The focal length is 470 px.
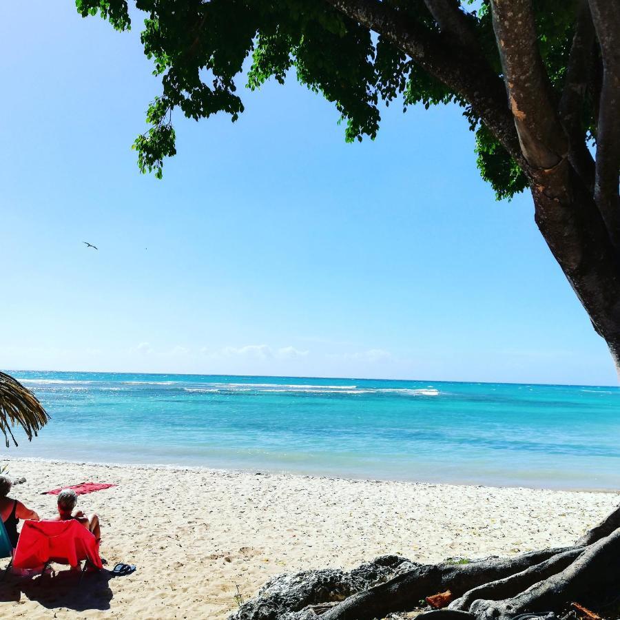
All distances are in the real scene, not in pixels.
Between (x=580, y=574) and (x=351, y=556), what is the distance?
3.44m

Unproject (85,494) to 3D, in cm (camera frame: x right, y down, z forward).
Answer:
(-441, 361, 927)

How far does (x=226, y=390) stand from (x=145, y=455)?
47.3 metres

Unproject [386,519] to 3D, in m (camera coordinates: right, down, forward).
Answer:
(1.30, 3.55, 8.01)

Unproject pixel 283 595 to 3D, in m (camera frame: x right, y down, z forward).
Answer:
(-0.23, 2.45, 4.06)

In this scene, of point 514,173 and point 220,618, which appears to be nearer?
point 220,618

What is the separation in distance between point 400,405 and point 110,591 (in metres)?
40.3

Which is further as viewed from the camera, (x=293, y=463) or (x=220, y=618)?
(x=293, y=463)

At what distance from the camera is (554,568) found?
144 inches

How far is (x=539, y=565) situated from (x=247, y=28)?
18.2 feet

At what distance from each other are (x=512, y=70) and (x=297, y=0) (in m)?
2.10

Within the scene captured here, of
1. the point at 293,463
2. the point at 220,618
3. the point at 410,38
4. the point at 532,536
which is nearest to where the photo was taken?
the point at 410,38

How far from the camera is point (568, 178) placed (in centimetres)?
263

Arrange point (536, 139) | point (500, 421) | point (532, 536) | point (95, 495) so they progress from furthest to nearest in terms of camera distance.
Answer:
point (500, 421)
point (95, 495)
point (532, 536)
point (536, 139)

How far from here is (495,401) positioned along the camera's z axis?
188 ft

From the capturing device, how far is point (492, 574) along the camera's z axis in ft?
12.5

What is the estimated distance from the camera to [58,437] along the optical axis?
19.2 meters

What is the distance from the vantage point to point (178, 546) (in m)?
6.31

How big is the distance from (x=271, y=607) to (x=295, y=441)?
51.1ft

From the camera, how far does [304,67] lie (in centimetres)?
571

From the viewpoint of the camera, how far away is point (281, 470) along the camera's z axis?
531 inches

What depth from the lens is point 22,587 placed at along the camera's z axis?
4.89 meters

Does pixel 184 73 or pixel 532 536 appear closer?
pixel 184 73
